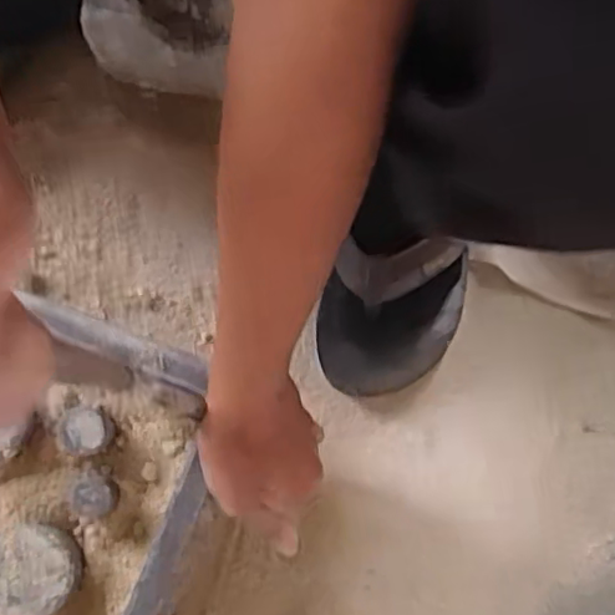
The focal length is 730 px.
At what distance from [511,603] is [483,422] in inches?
5.49

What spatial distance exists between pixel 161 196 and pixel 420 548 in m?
0.357

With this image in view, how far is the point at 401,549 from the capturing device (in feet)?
1.813

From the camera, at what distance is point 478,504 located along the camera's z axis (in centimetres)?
56.2

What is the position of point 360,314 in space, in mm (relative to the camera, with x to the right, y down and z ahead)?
(43, 8, 576)

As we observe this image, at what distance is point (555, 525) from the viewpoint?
1.805 feet

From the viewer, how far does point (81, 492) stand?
0.446 meters

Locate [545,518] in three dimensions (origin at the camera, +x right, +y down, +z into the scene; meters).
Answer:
(0.186, 0.166, 0.553)

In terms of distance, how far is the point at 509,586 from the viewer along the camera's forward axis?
542 mm

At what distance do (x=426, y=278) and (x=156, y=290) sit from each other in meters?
0.220

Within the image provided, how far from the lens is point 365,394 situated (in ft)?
1.849

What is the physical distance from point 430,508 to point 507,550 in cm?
6.7

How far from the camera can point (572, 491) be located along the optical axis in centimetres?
55.6

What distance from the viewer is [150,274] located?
60.4cm

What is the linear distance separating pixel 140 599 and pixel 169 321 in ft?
0.767

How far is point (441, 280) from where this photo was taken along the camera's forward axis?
57.8 cm

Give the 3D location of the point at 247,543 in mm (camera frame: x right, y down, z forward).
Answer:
(-46, 186, 555)
